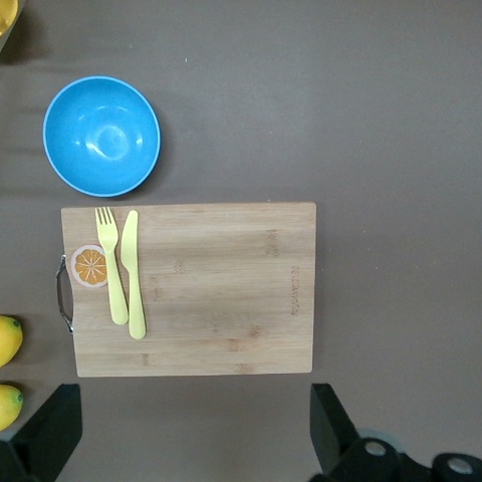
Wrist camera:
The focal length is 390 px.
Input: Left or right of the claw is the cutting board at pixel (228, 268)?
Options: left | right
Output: right
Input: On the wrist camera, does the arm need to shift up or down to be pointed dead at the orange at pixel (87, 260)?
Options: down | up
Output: up
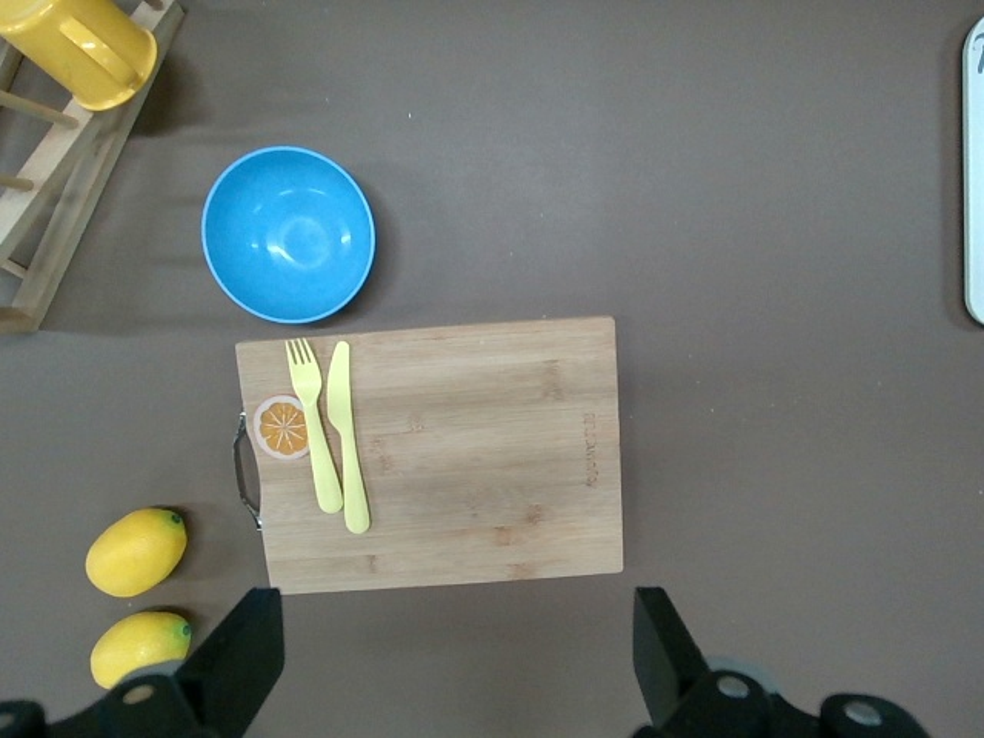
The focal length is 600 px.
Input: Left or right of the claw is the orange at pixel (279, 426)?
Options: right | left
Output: left
